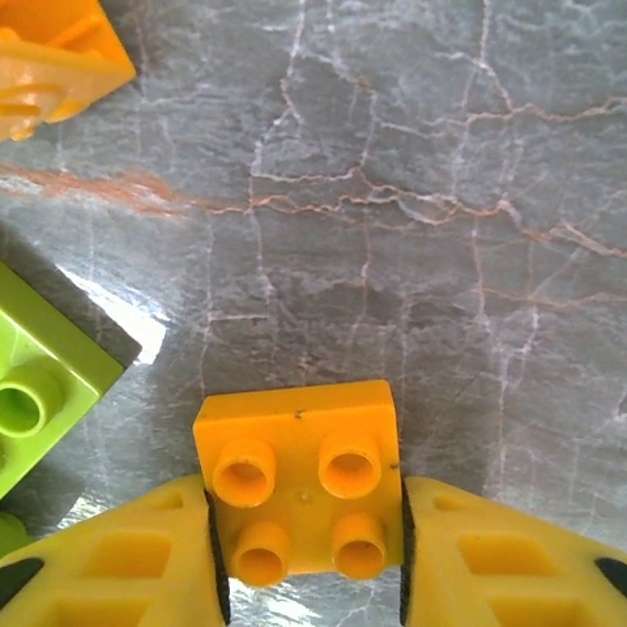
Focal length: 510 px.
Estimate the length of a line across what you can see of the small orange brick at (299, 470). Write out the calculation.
True size ≈ 3.3 cm
Endpoints: (291, 388), (309, 573)
Apparent size = sqrt((309 - 291)^2 + (573 - 388)^2) = 186 px
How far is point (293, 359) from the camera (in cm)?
8.5
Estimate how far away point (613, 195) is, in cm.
7.6
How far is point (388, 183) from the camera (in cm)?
7.6
